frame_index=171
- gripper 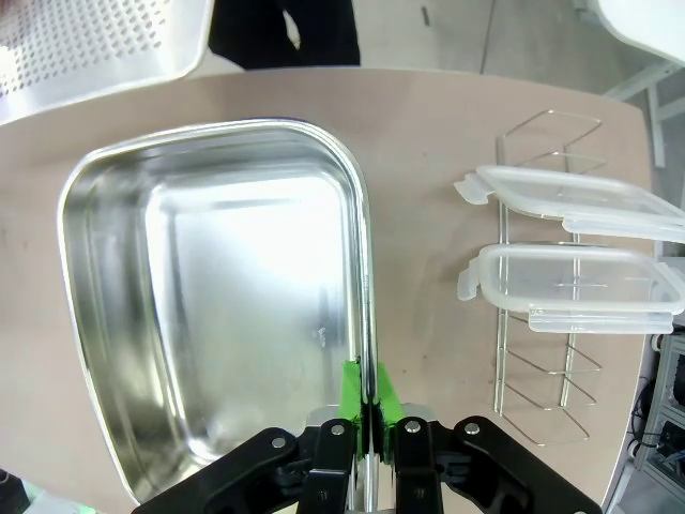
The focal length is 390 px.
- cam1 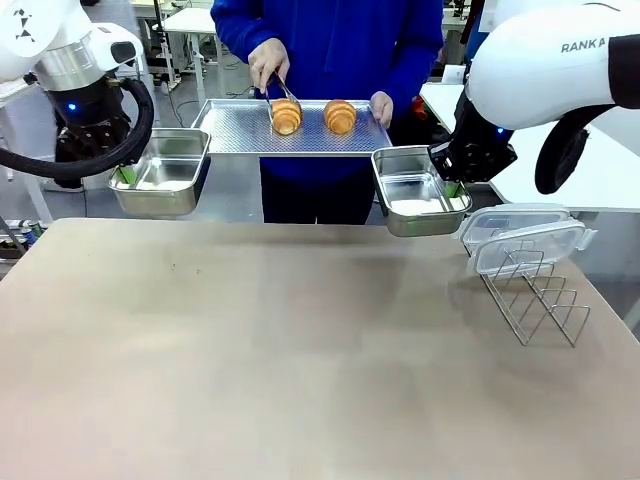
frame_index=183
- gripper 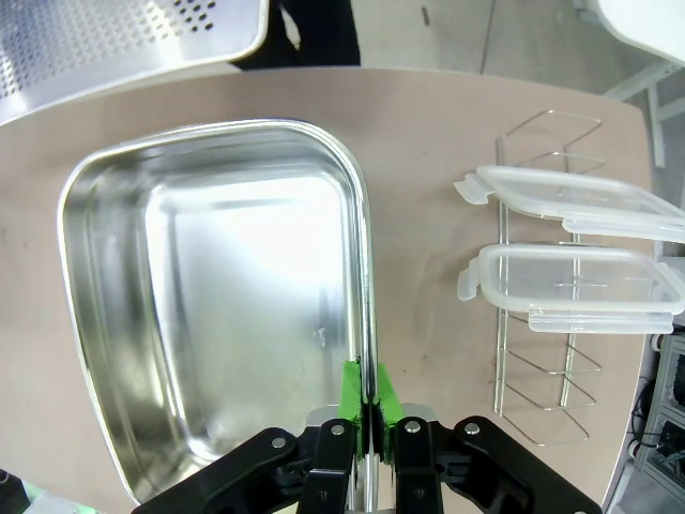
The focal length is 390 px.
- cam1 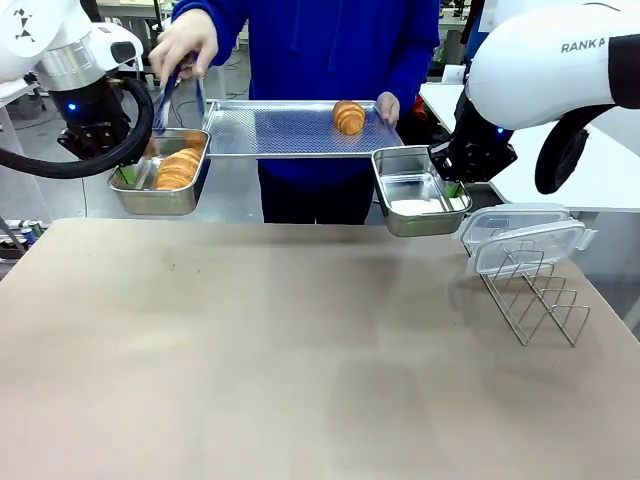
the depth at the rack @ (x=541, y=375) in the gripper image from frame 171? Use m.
roughly 0.387 meters

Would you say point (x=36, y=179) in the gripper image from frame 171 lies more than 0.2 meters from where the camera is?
yes

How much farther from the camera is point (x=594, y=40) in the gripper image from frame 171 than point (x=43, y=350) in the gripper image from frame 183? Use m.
0.786 meters

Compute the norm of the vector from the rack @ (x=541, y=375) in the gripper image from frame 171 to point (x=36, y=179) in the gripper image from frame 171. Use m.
roughly 0.685 meters

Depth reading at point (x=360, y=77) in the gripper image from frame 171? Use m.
roughly 0.380 meters

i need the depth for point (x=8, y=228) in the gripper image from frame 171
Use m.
roughly 0.409 meters

